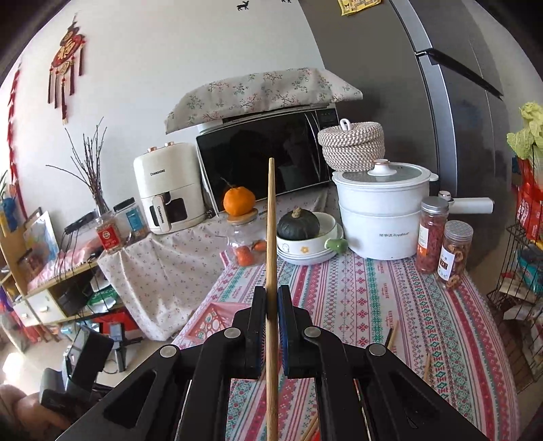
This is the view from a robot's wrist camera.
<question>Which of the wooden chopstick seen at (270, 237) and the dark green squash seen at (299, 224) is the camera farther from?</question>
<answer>The dark green squash.</answer>
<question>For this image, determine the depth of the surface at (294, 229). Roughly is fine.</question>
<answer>18 inches.</answer>
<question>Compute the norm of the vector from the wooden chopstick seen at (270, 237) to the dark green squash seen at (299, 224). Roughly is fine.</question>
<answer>13 inches.</answer>
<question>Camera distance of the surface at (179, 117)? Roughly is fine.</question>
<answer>17 inches.</answer>
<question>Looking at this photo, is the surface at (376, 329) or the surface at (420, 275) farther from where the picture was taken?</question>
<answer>The surface at (420, 275).</answer>
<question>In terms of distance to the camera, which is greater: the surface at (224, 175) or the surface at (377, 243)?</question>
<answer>The surface at (224, 175).</answer>
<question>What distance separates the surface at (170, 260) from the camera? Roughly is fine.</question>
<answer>26 inches.</answer>
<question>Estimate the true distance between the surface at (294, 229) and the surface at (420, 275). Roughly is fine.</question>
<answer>11 inches.</answer>
